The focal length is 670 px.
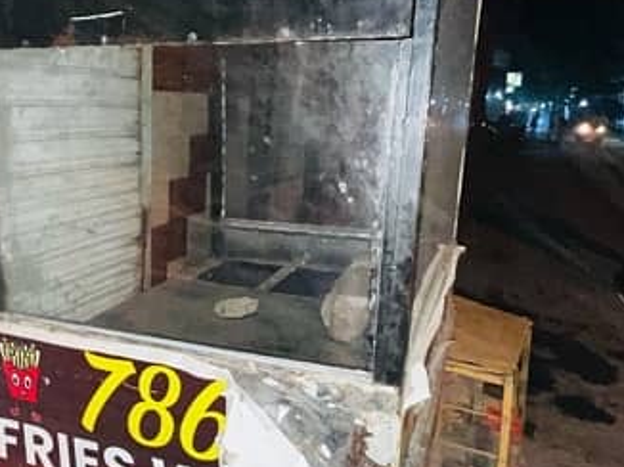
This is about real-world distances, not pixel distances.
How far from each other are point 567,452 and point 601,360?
187cm

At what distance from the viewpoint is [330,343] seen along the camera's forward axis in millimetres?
2293

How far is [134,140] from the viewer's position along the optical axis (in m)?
3.12

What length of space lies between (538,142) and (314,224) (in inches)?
1363

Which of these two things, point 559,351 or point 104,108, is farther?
point 559,351

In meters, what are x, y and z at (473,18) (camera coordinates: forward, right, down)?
(3.26, 0.71, -0.97)

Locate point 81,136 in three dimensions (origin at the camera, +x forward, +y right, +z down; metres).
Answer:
(2.69, -0.96, -0.39)

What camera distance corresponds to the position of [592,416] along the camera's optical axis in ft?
17.1

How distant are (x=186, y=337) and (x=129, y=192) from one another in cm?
118

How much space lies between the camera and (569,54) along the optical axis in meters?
56.0

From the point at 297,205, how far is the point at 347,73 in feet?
2.40

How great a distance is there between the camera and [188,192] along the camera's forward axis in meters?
3.57

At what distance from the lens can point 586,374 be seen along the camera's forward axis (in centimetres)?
597

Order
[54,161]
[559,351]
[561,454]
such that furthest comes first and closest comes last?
[559,351] → [561,454] → [54,161]

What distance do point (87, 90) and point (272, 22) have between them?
147cm

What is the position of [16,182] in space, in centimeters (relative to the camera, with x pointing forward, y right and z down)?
(226, -104, -17)

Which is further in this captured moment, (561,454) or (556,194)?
(556,194)

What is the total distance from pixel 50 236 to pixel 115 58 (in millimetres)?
868

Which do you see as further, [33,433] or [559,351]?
[559,351]

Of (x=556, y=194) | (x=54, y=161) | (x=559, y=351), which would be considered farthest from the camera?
(x=556, y=194)

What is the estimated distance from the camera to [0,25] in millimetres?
1630

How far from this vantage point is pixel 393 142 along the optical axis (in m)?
1.53

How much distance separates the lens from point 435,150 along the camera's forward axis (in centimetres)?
192
